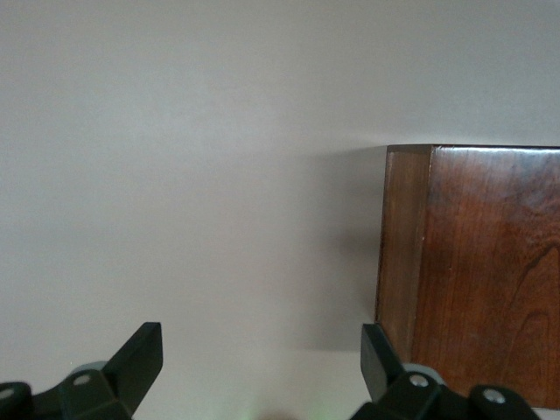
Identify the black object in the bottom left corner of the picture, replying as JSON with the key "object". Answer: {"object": "gripper finger"}
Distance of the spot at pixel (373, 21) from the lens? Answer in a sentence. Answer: The camera sees the spot at pixel (373, 21) at a depth of 22.2 inches.
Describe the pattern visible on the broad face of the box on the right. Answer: It has a dark, streaky wood grain with curved lines.
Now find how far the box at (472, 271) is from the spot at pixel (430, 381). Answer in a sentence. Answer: From the spot at pixel (430, 381) to the box at (472, 271) it is 14.2 inches.
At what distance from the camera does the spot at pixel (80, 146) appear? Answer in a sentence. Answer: The spot at pixel (80, 146) appears at a camera distance of 24.8 inches.
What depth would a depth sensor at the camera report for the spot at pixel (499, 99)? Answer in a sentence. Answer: Looking through the camera, the spot at pixel (499, 99) is about 22.7 inches away.
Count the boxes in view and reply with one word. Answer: One
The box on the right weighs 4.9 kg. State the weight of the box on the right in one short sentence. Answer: The box weighs 4.9 kg.
